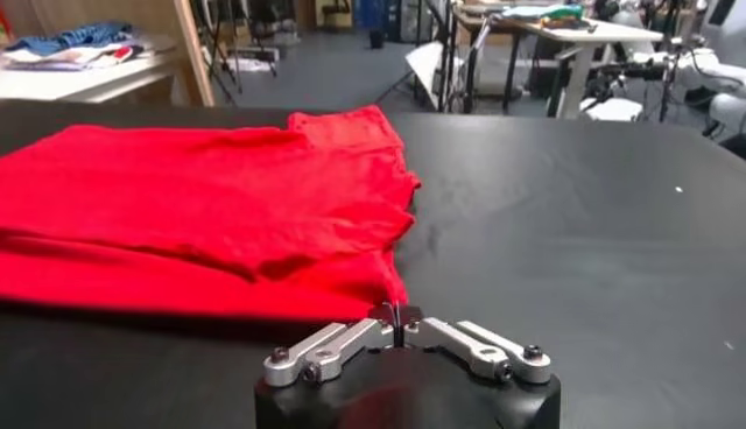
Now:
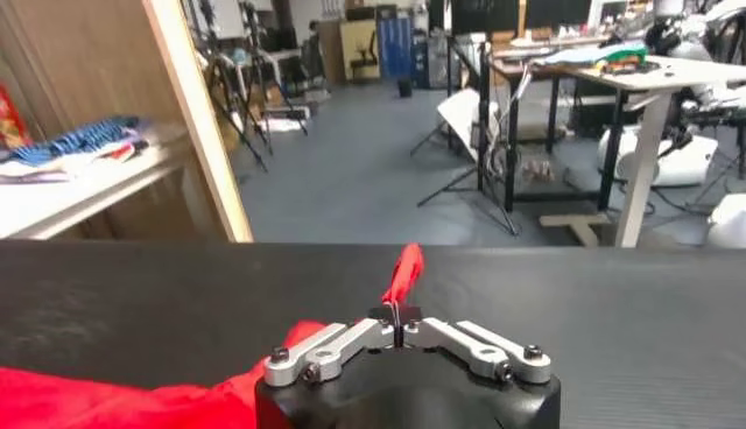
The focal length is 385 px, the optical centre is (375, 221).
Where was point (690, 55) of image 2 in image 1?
[626, 22]
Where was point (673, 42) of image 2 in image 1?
[613, 10]
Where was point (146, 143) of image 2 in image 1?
[141, 48]
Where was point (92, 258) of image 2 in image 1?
[133, 111]
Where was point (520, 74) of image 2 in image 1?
[479, 25]
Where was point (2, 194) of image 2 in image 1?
[18, 76]
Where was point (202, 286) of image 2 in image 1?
[225, 123]
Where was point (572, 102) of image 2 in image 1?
[531, 64]
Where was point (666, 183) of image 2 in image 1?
hidden
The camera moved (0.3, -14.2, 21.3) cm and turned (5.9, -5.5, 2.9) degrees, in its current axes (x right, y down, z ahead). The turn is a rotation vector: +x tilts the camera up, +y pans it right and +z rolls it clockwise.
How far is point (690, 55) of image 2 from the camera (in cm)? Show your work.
Same point in image 1: (626, 22)
Lens distortion: small
Without the rotation = (626, 22) rotated by (-5.9, 5.5, -2.9) degrees = (658, 45)
Shift in x = 658 - 690 = -32 px
Pixels from centre = 658 - 375 = 283 px
Depth = (focal length * move right - pixels from centre * move ahead) / shift = (385 * 0.3 - 283 * 21.3) / (-32) = (115.5 - 6027.9) / (-32) = -5912.4 / (-32) = 184.8 cm
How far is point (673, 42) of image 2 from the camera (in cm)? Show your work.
Same point in image 1: (613, 10)
Lens distortion: small
Without the rotation = (613, 10) rotated by (-5.9, 5.5, -2.9) degrees = (642, 35)
Shift in x = 642 - 673 = -31 px
Pixels from centre = 642 - 375 = 267 px
Depth = (focal length * move right - pixels from centre * move ahead) / shift = (385 * 0.3 - 267 * 21.3) / (-31) = (115.5 - 5687.1) / (-31) = -5571.6 / (-31) = 179.7 cm
